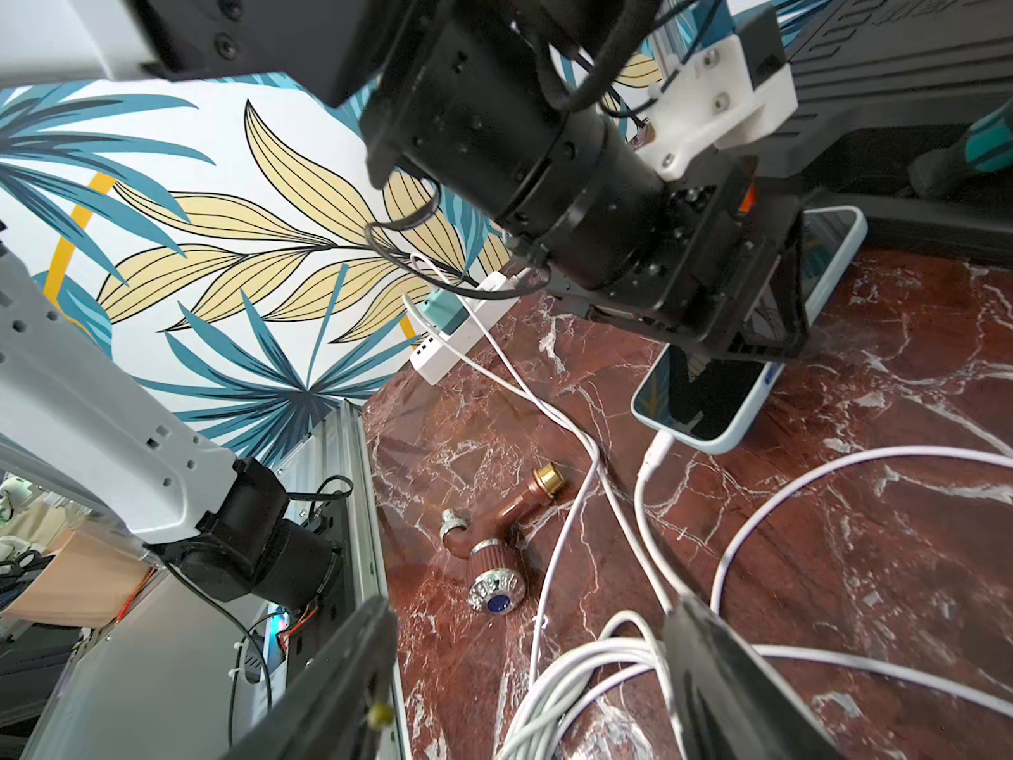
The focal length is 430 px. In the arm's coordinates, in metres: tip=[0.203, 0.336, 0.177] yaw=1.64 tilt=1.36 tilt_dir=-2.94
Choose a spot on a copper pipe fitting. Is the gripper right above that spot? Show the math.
Copper pipe fitting: at (497, 520)
Spot straight below the gripper: (732, 759)
Gap right in the image ≈ -0.121 m
Gap up in the image ≈ 0.138 m
Image right, in the arm's axes = (cos(yaw), sin(yaw)) = (cos(1.64), sin(1.64)) = (-0.069, 0.998)
Image up, in the arm's axes = (-sin(yaw), cos(yaw)) = (-0.998, -0.069)
Move = gap right · image right + gap up · image up = -0.121 · (-0.069, 0.998) + 0.138 · (-0.998, -0.069) = (-0.129, -0.130) m
Goal = tip + move = (0.203, 0.336) + (-0.129, -0.130) = (0.074, 0.206) m
Distance to move = √((-0.129)² + (-0.130)²) = 0.183 m
Lined up (within 0.02 m)? 0.183 ≥ 0.02, so no
